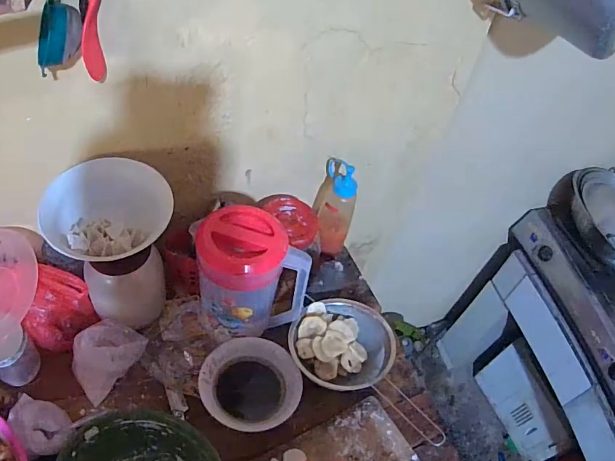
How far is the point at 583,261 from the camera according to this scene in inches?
47.16

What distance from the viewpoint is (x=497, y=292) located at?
1.46 metres

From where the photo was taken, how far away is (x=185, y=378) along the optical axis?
2.200 feet

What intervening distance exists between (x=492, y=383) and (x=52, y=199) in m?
1.72

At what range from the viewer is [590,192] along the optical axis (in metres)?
1.19

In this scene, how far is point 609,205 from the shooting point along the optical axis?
1.18 m

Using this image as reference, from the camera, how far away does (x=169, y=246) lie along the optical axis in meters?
0.82

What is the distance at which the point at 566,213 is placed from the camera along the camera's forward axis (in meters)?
1.33

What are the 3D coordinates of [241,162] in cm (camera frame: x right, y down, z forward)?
(-11.3, -11.8, 76.8)

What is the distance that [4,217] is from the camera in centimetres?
60.8

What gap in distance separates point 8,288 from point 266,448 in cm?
50.4

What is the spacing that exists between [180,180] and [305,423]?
456 millimetres

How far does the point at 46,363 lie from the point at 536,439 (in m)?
1.69

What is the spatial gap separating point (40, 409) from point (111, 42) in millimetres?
563

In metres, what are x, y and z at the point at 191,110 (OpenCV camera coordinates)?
(-0.172, -0.185, 0.649)

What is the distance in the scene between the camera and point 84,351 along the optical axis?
0.61 metres

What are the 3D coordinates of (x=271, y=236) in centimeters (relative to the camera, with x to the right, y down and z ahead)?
(-5.0, 0.9, 62.0)
